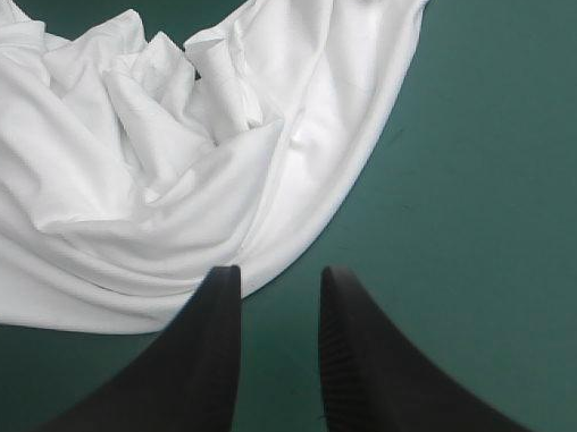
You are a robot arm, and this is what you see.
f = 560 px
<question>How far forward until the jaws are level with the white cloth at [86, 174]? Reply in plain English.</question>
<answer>Depth-wise, along the approach, the white cloth at [86, 174] lies in front of the fingers by 21.8 cm.</answer>
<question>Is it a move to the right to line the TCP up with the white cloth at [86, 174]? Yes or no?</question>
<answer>No</answer>
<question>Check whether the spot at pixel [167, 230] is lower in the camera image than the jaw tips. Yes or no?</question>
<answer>No.</answer>
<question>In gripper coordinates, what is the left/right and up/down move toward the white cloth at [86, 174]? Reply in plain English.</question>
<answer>The sideways and vertical offset from the gripper's axis to the white cloth at [86, 174] is 11.7 cm left and 5.8 cm down.</answer>
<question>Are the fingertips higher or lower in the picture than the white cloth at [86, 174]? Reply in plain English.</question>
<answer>The fingertips are lower in the picture.</answer>
